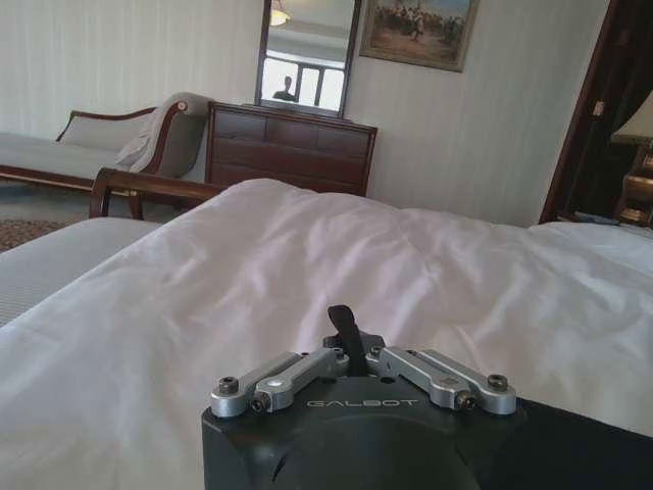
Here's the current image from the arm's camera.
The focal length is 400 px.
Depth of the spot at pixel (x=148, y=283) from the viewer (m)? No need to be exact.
From the lens, the spot at pixel (x=148, y=283) is about 0.5 m away.
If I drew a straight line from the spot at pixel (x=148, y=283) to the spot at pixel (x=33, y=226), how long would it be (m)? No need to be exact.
The distance from the spot at pixel (x=148, y=283) to the spot at pixel (x=33, y=226) is 2.5 m.
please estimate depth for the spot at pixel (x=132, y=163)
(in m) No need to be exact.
From the lens, the spot at pixel (x=132, y=163) is about 2.6 m away.
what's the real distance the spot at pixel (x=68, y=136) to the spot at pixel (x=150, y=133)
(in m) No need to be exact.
A string stretched from the spot at pixel (x=68, y=136) to the spot at pixel (x=150, y=133) would measure 1.0 m.
